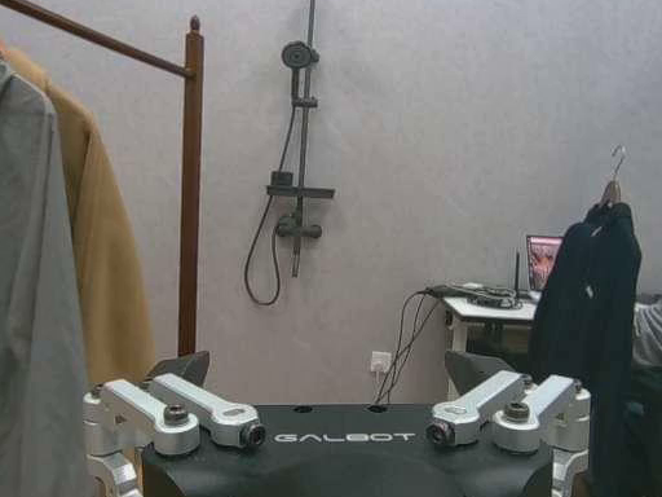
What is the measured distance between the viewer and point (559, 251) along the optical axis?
1443mm

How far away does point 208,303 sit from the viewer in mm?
2210

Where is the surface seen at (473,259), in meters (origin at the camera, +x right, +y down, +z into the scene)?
(0.611, 0.047, 2.227)

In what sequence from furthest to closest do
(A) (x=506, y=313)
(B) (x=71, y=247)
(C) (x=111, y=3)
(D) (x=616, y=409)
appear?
(C) (x=111, y=3), (A) (x=506, y=313), (D) (x=616, y=409), (B) (x=71, y=247)

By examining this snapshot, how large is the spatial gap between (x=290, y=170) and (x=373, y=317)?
2.398 feet

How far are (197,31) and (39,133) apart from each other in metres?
0.752

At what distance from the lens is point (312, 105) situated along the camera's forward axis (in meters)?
2.065

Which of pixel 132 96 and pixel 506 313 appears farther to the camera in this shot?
pixel 132 96

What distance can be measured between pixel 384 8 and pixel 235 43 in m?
0.630

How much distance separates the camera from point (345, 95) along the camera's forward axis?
2.131 meters

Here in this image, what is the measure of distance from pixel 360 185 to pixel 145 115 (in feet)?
3.140

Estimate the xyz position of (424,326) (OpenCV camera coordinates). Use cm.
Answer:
(40.0, 33.6, 221.8)

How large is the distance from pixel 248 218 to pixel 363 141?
1.919 ft

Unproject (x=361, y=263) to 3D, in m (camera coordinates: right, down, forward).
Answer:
(0.129, 0.064, 2.213)

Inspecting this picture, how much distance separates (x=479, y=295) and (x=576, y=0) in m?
1.289

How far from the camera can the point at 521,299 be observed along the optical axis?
1.990 metres

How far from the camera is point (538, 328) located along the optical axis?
4.821ft

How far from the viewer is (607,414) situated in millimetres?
1242

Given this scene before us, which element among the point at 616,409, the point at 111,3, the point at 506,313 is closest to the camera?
the point at 616,409

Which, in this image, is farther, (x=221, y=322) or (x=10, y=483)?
(x=221, y=322)

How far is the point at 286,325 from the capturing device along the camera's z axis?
7.326ft

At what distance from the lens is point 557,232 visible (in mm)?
2211
